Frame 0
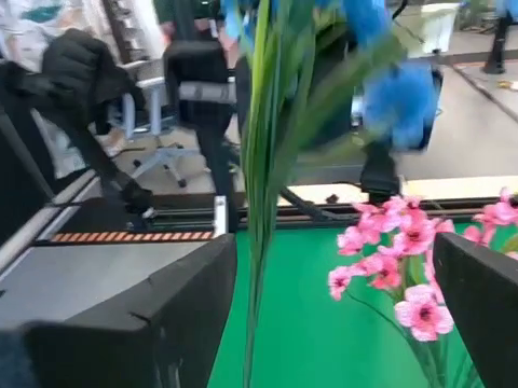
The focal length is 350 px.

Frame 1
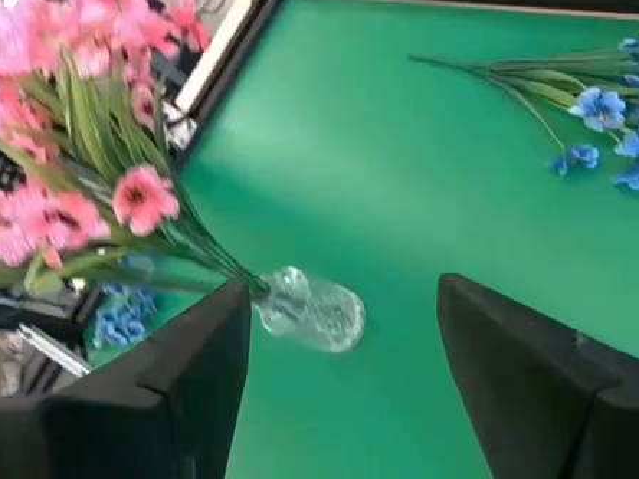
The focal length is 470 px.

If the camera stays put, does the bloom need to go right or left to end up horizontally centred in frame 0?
left

